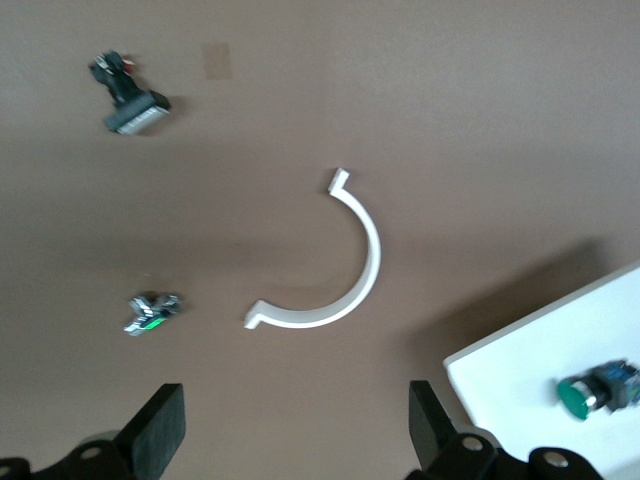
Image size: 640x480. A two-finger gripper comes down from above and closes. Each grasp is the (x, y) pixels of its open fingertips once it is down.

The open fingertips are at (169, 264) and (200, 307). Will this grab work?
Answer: No

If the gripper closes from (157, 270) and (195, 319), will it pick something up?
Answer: No

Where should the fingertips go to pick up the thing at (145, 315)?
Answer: [[130, 287], [163, 328]]

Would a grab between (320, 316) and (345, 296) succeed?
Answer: No

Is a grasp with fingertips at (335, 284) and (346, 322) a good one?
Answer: Yes

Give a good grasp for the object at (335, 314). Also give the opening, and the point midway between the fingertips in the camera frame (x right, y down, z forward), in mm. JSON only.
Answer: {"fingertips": [[349, 278], [372, 291]], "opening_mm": 31, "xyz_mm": [41, 45, 422]}

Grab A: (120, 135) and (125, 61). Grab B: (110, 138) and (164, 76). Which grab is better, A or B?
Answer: B

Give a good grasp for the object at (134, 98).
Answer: [[99, 124], [147, 74]]

